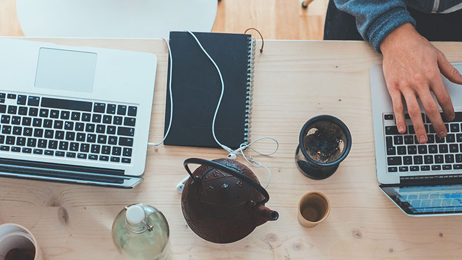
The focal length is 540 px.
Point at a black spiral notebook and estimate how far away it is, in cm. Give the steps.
Location: (208, 88)
Opposite edges: (204, 146), (215, 32)
Size in pixels = sqrt((215 - 204)**2 + (146 - 32)**2) = 115 px
Actual size ~ 19.4 cm
Distance from the camera = focal length * actual size / size in pixels = 540 * 19.4 / 115 = 91.1 cm
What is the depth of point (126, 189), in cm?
89.9
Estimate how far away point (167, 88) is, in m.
0.927
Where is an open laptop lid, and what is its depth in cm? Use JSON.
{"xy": [36, 173], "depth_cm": 85.2}
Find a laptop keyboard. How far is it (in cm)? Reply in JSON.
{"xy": [57, 127], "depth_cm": 88.6}
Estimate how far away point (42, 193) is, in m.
0.906
